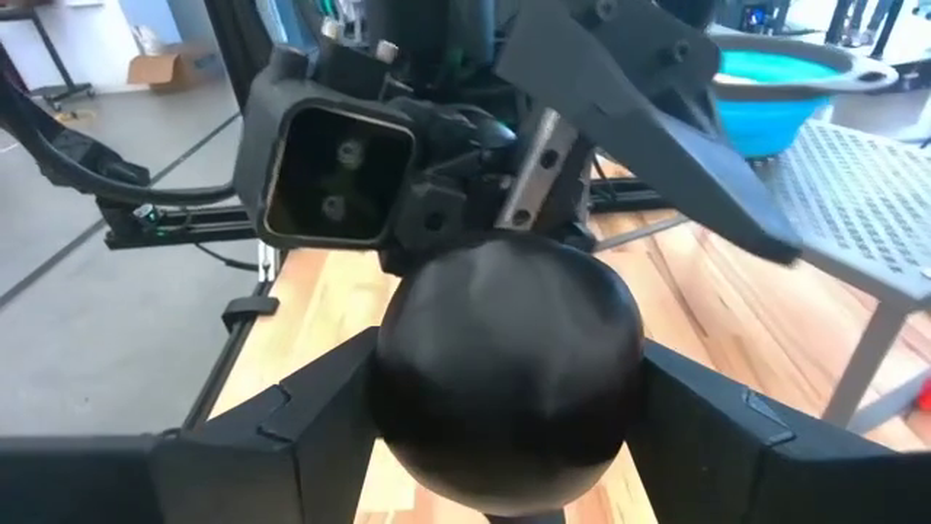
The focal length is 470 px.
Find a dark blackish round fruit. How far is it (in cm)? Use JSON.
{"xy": [509, 355], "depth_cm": 7.6}
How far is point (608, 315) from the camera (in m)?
0.081
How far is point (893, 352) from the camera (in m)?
0.432
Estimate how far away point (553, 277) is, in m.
0.081
